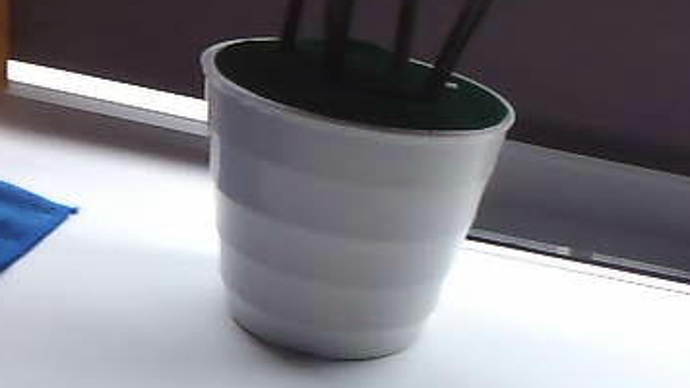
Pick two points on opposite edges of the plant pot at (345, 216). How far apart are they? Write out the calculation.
Physical span ≈ 12.5 cm
Edges: (215, 183), (466, 232)
Apparent span = sqrt((466 - 215)^2 + (232 - 183)^2) = 256 px
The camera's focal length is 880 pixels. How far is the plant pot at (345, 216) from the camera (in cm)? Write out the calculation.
Distance = focal length * physical span / apparent span = 880 * 12.5 / 256 = 43.0 cm
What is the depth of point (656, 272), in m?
0.650
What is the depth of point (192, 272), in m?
0.507
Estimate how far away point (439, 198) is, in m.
0.414
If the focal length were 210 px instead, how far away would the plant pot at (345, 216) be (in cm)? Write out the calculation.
Distance = focal length * physical span / apparent span = 210 * 12.5 / 256 = 10.3 cm
